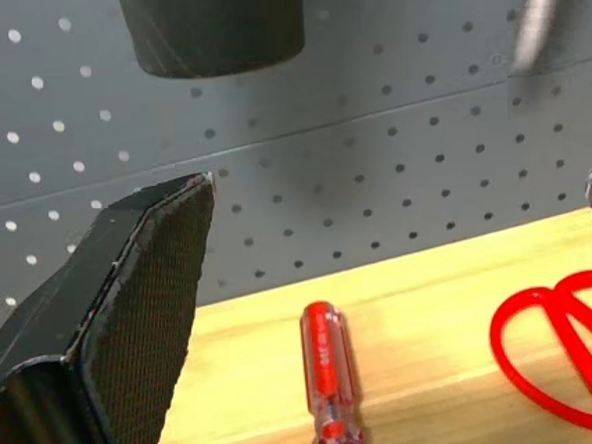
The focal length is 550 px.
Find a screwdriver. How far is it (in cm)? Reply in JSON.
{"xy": [332, 391], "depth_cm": 26.5}
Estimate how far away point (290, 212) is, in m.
0.35
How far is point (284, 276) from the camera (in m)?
0.37
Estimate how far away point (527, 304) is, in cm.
30.3
